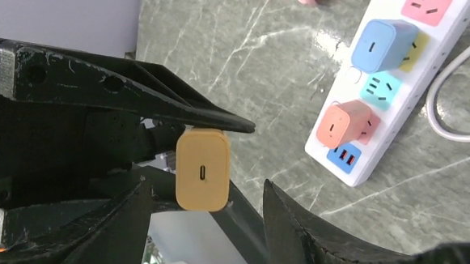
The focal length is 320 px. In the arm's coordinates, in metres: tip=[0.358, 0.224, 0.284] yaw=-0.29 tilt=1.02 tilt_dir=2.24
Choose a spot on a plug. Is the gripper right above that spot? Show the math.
Plug: at (386, 40)
Spot straight below the gripper: (440, 105)
Gap right in the picture ≈ -0.026 m
Gap up in the picture ≈ 0.059 m
Picture right, in the arm's axes = (cos(yaw), sin(yaw)) = (cos(-0.29), sin(-0.29)) = (0.958, -0.286)
Picture up, in the arm's axes = (-sin(yaw), cos(yaw)) = (0.286, 0.958)
Move = gap right · picture right + gap up · picture up = -0.026 · (0.958, -0.286) + 0.059 · (0.286, 0.958) = (-0.008, 0.064) m
Goal = tip + move = (0.358, 0.224) + (-0.008, 0.064) = (0.350, 0.288) m
Distance to move = √((-0.008)² + 0.064²) = 0.064 m
Lined up (within 0.02 m)? 0.064 ≥ 0.02, so no
